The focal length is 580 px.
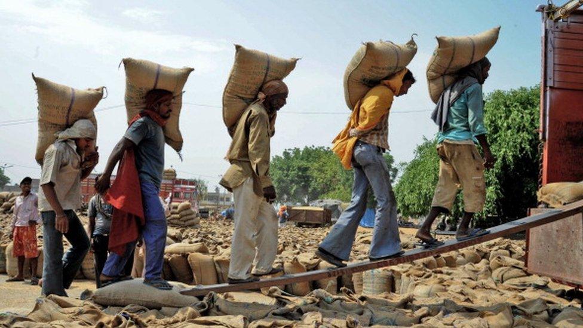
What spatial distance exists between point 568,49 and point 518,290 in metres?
2.49

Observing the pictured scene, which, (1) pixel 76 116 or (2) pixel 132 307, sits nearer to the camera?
(2) pixel 132 307

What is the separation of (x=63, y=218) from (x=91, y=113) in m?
1.06

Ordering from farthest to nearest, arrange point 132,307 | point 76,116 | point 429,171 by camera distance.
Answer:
point 429,171 → point 76,116 → point 132,307

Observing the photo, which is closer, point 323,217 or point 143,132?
point 143,132

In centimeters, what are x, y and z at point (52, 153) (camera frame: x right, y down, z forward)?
(-202, -9, 488)

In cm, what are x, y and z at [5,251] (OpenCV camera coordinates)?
(-449, 137, 903)

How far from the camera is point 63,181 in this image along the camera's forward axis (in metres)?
4.96

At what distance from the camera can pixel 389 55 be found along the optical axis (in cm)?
480

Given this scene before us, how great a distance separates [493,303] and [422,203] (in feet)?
80.1

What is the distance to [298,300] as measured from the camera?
507 centimetres

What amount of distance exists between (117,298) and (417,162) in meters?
30.7

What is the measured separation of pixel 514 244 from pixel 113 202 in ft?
30.8

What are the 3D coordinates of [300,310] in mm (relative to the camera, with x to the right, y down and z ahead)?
(67, 1136, 4469)

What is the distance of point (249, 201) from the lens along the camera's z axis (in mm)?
4727

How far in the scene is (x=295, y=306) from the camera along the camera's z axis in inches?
180

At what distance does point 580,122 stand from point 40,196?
16.8ft

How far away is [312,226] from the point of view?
3259 centimetres

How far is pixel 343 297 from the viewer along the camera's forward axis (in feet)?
16.7

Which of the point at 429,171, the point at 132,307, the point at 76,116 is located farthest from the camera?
the point at 429,171

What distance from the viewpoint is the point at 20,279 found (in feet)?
26.9

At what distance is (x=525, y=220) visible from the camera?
196 inches

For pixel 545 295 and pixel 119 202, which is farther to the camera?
pixel 545 295
